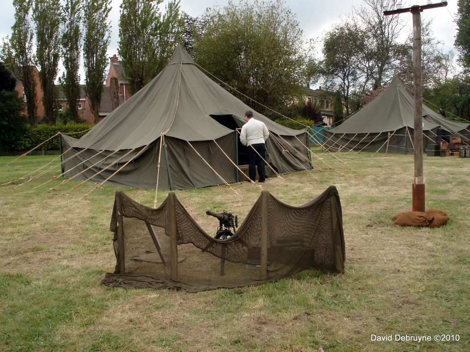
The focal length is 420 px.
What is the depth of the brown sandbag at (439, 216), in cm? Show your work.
Opposite edges: (428, 216), (449, 216)
Real span ≈ 29.6 cm
Span in the image = 449 − 428 = 21 px
Depth = focal length × real span / span in the image = 420 × 29.6 / 21 = 592.0 cm
